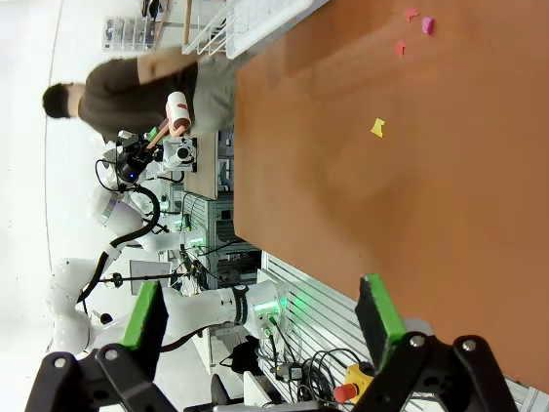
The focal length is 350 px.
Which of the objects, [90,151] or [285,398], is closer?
[285,398]

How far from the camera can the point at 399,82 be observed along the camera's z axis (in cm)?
49.8

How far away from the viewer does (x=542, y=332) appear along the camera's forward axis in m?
0.291

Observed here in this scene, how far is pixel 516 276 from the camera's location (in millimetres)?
331

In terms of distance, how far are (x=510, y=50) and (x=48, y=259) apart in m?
4.344

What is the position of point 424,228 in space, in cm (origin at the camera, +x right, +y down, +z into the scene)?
(21.3, 3.3, 47.1)

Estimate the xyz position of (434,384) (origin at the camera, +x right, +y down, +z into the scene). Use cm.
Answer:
(5.1, 5.7, 9.5)

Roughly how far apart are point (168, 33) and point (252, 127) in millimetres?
3523

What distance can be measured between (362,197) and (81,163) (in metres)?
3.805

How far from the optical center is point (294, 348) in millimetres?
1033

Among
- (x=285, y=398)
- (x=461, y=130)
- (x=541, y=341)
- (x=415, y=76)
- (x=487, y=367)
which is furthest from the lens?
(x=285, y=398)

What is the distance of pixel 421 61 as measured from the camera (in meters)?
0.452

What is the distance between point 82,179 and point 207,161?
2307 millimetres

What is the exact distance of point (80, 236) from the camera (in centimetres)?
363.2

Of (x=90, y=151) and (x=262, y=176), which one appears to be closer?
(x=262, y=176)

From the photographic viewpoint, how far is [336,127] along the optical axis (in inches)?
26.13

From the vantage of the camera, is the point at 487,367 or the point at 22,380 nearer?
the point at 487,367

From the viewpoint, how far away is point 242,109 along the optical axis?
1.165m

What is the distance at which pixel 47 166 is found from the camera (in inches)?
133.10

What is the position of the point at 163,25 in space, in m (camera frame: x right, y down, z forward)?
(-1.319, -2.151, 3.699)

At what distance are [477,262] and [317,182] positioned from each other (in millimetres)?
407

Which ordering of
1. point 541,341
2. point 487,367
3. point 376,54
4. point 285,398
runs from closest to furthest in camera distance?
point 487,367 → point 541,341 → point 376,54 → point 285,398

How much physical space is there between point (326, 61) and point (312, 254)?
16.27 inches
